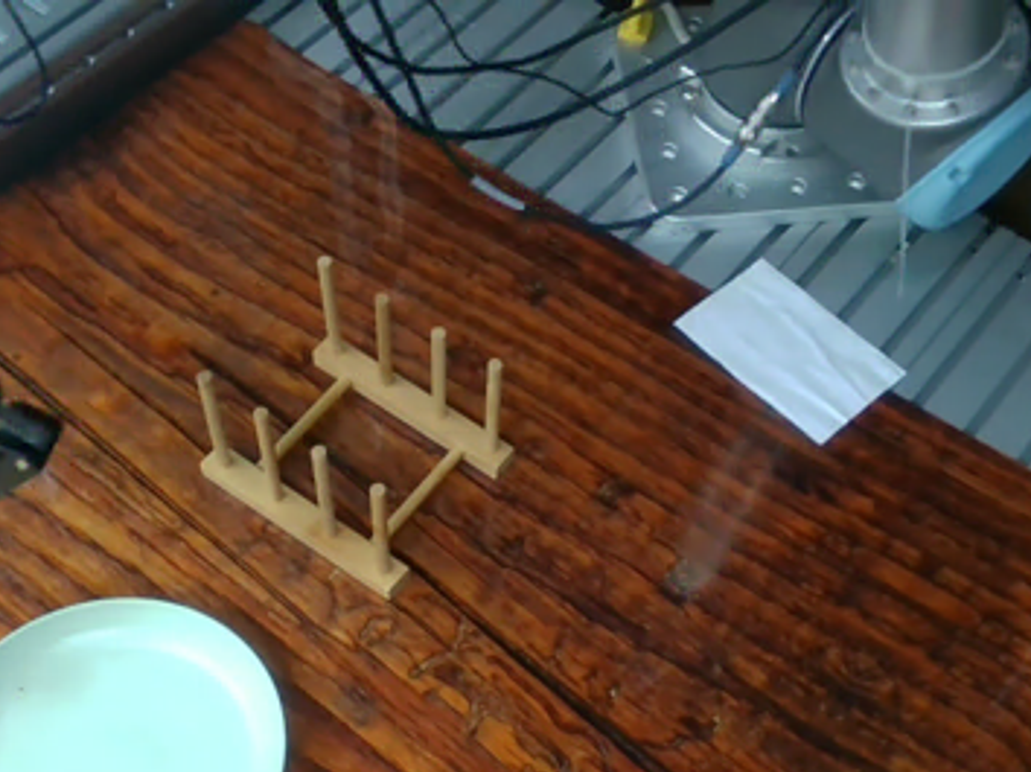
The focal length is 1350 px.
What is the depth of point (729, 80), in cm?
97.9
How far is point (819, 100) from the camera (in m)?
0.911
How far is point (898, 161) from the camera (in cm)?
87.5
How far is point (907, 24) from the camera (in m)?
0.762
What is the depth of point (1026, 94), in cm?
84.1
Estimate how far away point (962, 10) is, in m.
0.741
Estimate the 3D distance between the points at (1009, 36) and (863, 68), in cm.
9.0
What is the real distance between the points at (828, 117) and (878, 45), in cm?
11.5
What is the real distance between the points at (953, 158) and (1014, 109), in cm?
4.5
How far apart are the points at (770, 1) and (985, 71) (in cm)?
17.3
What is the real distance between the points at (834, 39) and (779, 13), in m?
0.044
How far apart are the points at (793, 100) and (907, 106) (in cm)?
12.1
